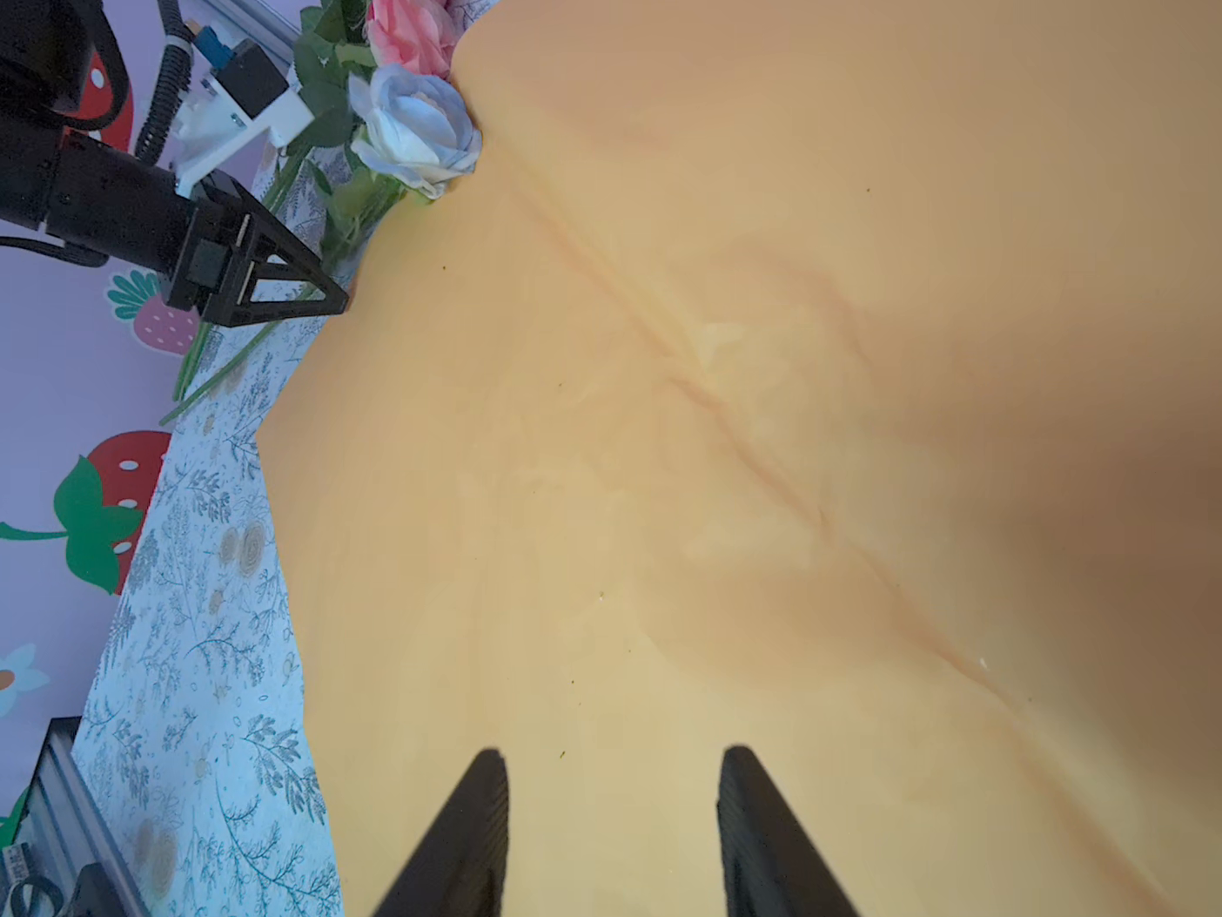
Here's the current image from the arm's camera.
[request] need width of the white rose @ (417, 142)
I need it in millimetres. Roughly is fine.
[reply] 84 mm, roughly.
